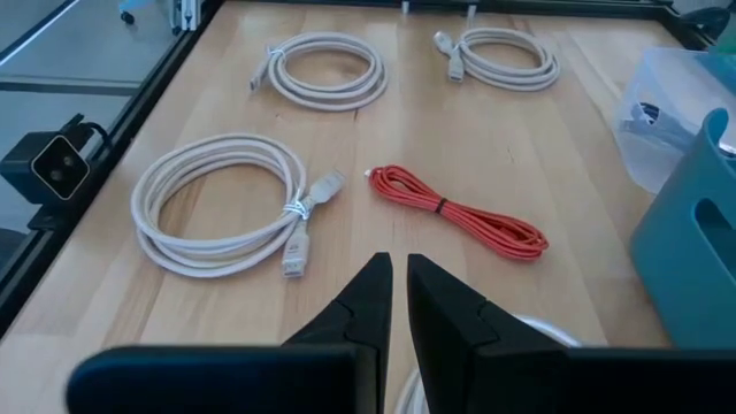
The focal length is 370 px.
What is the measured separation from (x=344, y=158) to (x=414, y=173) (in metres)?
0.071

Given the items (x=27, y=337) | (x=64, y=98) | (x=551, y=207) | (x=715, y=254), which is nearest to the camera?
(x=715, y=254)

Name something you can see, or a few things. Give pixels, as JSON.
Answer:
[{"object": "red cable", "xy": [455, 212]}]

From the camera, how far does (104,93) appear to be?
1.796 m

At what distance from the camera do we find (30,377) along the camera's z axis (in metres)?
0.236

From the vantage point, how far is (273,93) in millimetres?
440

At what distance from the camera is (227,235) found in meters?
0.309

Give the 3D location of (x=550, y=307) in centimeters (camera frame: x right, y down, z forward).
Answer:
(13.7, 7.6, 27.7)

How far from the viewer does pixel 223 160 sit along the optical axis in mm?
355

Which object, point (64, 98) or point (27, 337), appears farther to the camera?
point (64, 98)

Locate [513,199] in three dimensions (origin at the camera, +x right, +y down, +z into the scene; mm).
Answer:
(136, -5, 346)

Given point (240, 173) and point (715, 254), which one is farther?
point (240, 173)

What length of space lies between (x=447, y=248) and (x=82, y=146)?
33.9 centimetres

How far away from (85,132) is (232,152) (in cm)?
13.9

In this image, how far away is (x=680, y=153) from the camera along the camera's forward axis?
304mm

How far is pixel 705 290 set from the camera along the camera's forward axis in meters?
0.224

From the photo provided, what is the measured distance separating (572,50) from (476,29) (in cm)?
14.1

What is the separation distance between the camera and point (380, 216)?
32.8 cm
